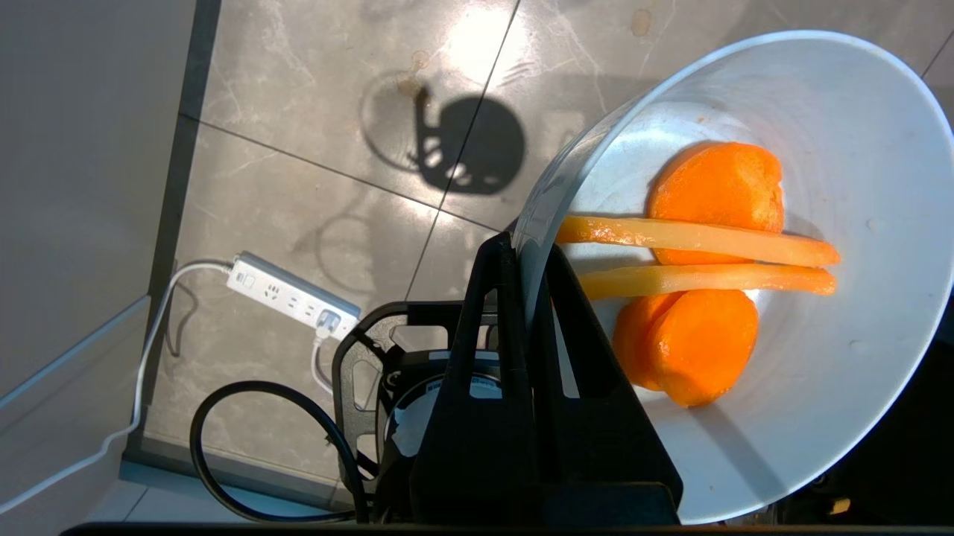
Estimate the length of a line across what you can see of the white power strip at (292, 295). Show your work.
Actual size ≈ 6.2 cm
Edges: (284, 313), (301, 279)
Size in pixels = √((301 - 284)² + (313 - 279)²) = 38 px
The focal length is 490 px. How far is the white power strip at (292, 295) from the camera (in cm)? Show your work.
Depth = focal length · actual size / size in pixels = 490 · 6.2 / 38 = 79.9 cm
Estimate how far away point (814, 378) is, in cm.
21.0
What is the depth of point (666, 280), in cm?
19.5
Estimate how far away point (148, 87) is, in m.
0.52
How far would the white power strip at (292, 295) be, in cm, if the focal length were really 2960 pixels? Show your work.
Depth = focal length · actual size / size in pixels = 2960 · 6.2 / 38 = 482.9 cm
